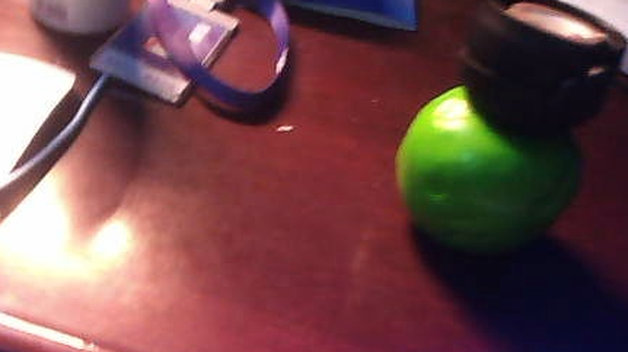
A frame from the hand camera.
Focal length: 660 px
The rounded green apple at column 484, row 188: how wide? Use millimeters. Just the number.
77

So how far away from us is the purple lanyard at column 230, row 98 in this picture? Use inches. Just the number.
15.1

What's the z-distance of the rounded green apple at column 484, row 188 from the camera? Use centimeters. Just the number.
29.1

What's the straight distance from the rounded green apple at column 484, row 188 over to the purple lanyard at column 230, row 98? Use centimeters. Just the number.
15.6

